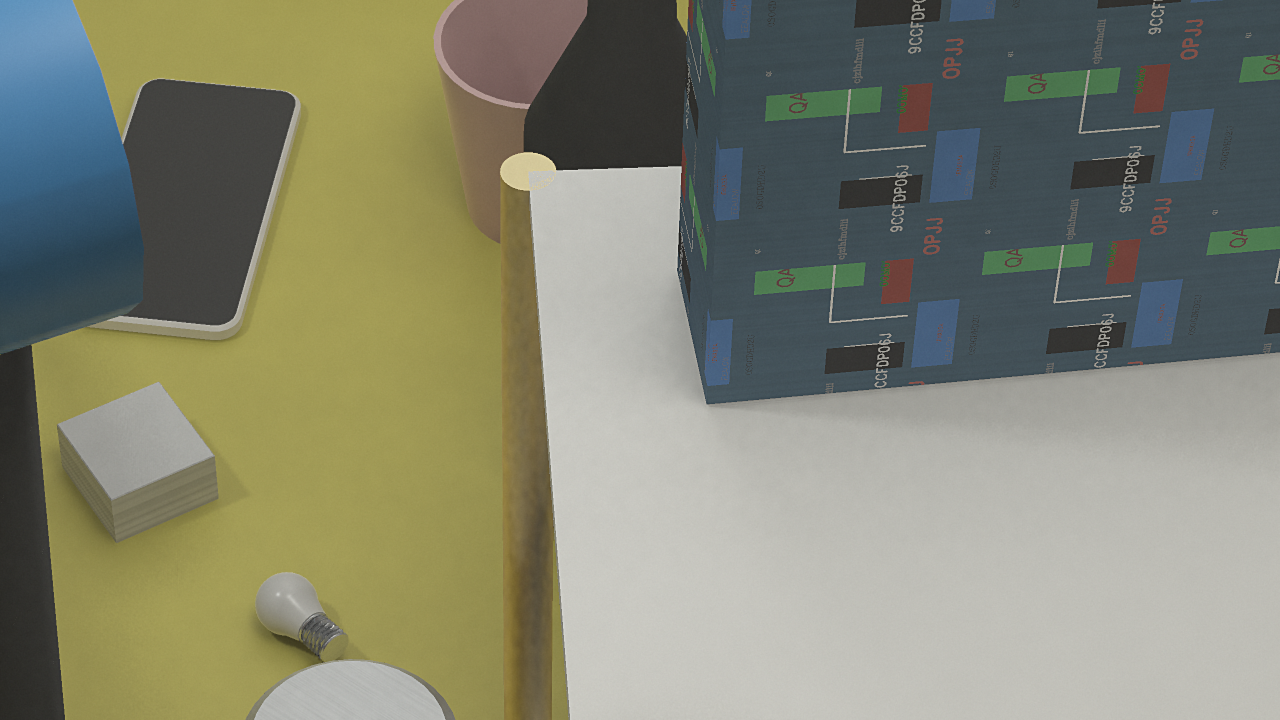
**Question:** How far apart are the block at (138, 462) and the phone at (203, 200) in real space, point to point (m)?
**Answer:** ~0.169 m

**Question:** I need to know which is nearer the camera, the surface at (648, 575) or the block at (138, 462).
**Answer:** The surface at (648, 575)

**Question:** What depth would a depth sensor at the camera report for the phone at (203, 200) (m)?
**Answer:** ~1.530 m

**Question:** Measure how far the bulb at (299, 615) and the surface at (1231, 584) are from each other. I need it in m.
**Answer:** ~0.460 m

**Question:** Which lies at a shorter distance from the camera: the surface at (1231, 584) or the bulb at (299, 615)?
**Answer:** The surface at (1231, 584)

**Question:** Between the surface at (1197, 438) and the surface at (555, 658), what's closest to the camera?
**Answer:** The surface at (1197, 438)

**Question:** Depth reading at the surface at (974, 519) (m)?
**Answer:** ~1.019 m

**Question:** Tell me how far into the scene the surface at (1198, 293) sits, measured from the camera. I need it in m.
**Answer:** ~1.044 m

